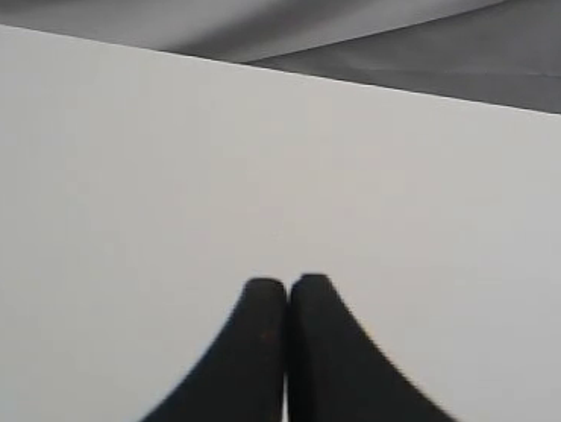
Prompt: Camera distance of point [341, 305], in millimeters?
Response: Point [341, 305] sits about 104 millimeters away.

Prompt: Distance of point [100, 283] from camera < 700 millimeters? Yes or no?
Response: Yes.

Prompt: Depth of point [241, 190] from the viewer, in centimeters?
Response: 52.4 centimeters or so.

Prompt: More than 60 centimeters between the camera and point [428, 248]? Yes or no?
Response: No.

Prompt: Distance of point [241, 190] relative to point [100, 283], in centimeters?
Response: 13.1 centimeters or so.

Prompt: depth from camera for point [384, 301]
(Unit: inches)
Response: That's 17.1 inches.

